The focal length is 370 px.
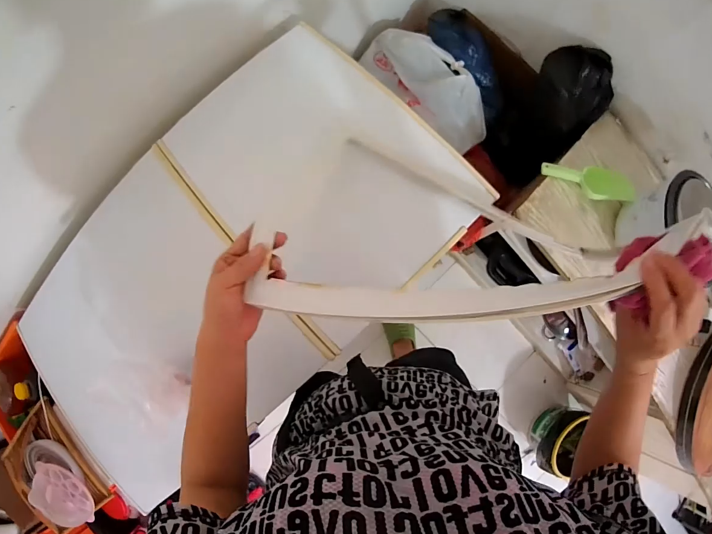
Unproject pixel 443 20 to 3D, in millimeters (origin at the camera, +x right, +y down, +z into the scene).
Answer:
(245, -686, 857)

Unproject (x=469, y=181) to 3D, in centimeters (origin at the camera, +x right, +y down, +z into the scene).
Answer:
(18.8, -14.1, 58.8)

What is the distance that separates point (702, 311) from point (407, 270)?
1.461 feet

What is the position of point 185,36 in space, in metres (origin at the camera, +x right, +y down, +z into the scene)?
(-0.332, -0.435, 0.558)

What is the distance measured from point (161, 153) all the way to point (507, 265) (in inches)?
40.63

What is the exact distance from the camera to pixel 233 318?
38.0 cm

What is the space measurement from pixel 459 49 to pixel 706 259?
0.868 metres

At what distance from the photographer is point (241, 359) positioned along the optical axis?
388mm

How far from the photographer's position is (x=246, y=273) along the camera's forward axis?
379mm

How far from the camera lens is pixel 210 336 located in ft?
1.221

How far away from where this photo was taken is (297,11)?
2.150 ft

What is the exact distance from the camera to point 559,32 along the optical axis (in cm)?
70.0

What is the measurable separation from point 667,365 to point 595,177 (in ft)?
1.758

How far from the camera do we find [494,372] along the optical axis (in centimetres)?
127.4

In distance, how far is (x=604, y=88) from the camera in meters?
0.644

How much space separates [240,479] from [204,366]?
13.0 cm

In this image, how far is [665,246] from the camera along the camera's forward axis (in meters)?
0.236
